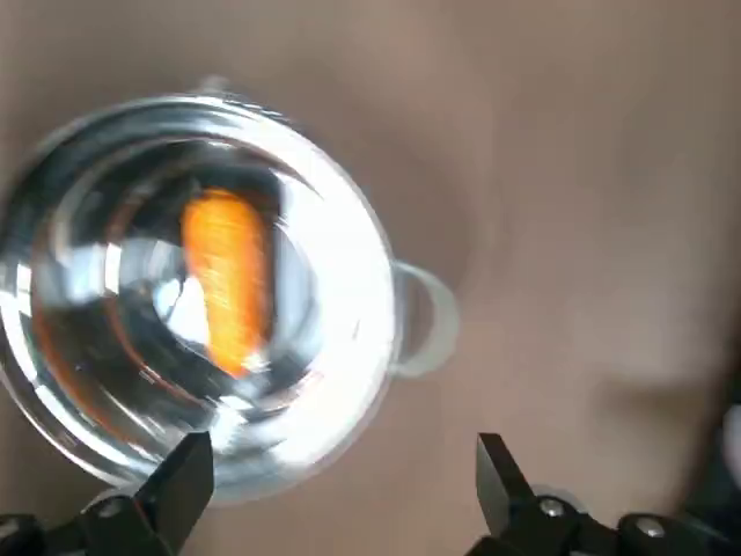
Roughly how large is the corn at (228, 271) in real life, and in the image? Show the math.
Actual size: about 14.5 cm
Edges: (217, 189), (243, 376)
Apparent size = sqrt((243 - 217)^2 + (376 - 189)^2) = 189 px
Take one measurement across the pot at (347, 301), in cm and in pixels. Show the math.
Actual size: about 27.3 cm
Edges: (47, 138), (329, 458)
Apparent size = sqrt((329 - 47)^2 + (458 - 138)^2) = 427 px
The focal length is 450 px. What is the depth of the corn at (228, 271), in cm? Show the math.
Distance = focal length * actual size / apparent size = 450 * 14.5 / 189 = 34.5 cm
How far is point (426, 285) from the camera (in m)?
0.401
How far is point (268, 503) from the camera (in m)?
0.428
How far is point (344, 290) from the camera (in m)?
0.347
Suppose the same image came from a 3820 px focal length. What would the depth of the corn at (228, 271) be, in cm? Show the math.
Distance = focal length * actual size / apparent size = 3820 * 14.5 / 189 = 293.1 cm
